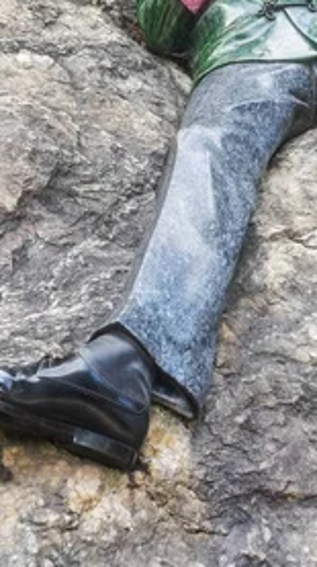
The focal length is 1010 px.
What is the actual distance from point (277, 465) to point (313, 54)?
1.36 metres

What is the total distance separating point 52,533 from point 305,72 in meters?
1.61

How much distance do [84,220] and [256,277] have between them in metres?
0.56

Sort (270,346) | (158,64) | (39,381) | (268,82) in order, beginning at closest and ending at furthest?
(39,381) → (270,346) → (268,82) → (158,64)

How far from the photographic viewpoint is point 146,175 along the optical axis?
2.97 metres

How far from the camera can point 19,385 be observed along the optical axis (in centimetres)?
185

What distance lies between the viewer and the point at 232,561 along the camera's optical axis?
1881mm

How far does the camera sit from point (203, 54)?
3.06m

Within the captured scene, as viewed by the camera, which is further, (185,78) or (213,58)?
(185,78)

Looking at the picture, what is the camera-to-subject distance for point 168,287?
2.14m

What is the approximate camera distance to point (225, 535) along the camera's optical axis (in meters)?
1.93

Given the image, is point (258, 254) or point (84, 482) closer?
point (84, 482)

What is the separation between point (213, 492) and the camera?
1.98 meters

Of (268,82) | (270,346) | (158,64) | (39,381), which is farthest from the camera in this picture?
(158,64)

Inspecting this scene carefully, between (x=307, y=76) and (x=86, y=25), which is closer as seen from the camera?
(x=307, y=76)

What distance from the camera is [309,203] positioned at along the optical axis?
272cm

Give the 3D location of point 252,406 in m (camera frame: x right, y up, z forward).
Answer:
(0.20, -0.26, 2.14)

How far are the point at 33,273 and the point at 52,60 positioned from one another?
3.42ft

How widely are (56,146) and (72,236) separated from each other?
0.37m

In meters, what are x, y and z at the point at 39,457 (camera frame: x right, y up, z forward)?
(-0.22, -0.32, 1.94)

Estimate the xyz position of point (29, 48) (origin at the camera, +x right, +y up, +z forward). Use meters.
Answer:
(-0.43, 0.79, 3.37)

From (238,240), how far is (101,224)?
53cm

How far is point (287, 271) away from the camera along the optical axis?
8.14 ft
